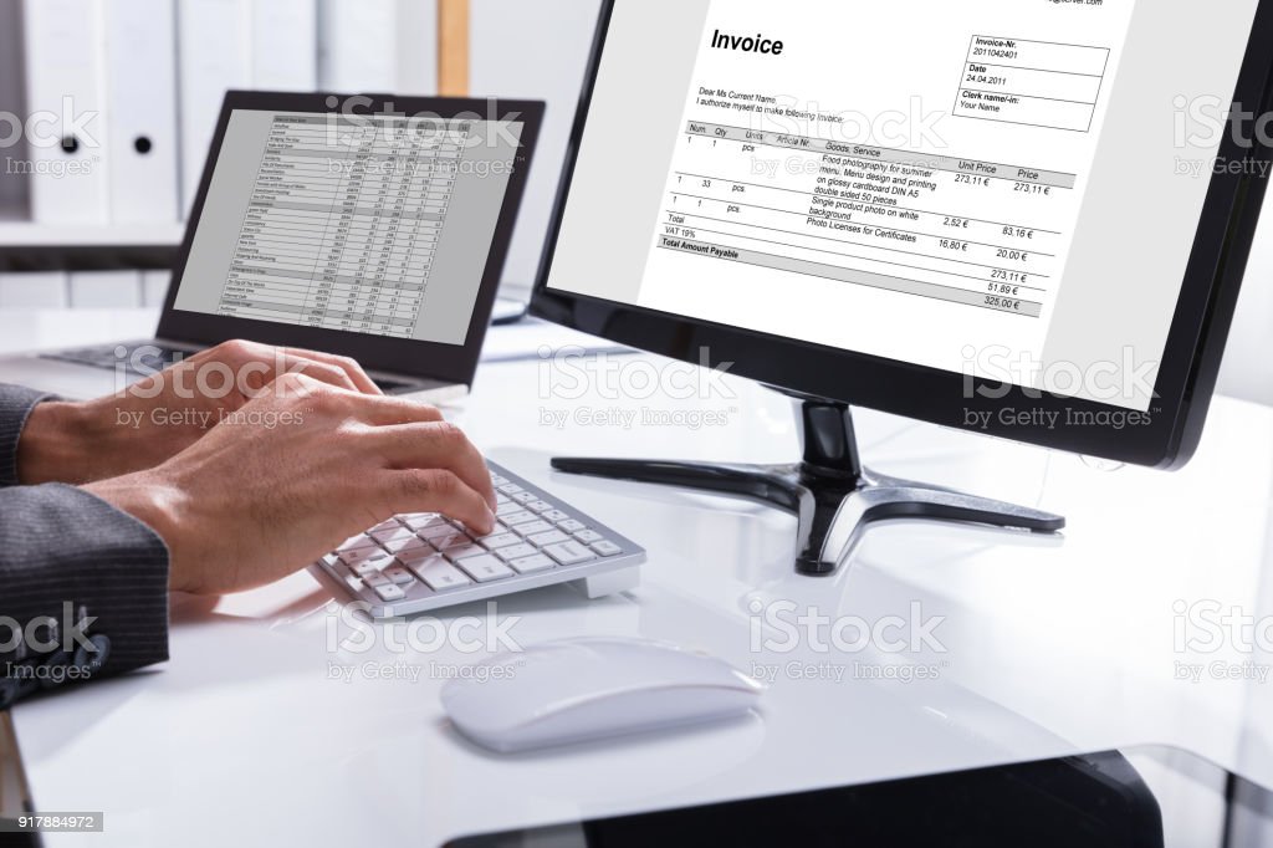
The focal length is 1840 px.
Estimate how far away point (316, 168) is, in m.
1.139
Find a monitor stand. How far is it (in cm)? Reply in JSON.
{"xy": [824, 489], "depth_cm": 88.0}
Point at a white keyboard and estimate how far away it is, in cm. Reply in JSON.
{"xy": [482, 562], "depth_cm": 74.2}
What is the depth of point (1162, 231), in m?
0.740
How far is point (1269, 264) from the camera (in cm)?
116.0
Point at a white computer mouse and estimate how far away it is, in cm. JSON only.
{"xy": [592, 691], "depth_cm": 62.0}
